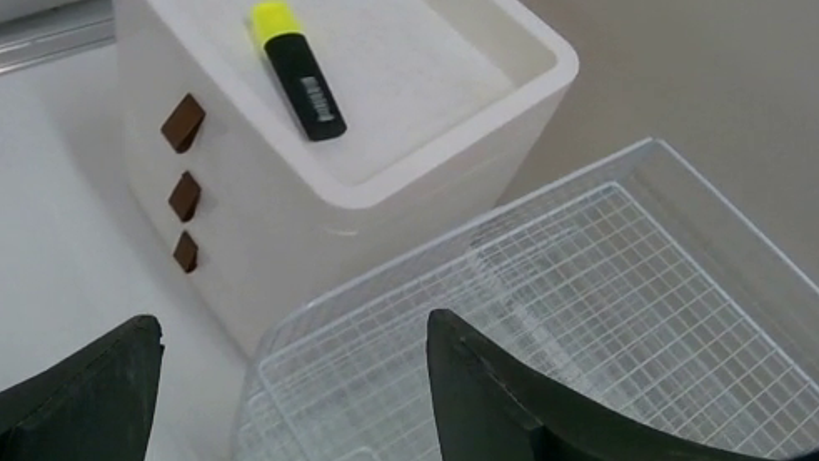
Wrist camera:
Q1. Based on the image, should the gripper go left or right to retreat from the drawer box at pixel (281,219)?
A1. right

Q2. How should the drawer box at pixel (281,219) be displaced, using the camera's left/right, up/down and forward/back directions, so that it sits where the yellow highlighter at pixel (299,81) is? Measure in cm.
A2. right: 1.1 cm, up: 8.0 cm, back: 0.5 cm

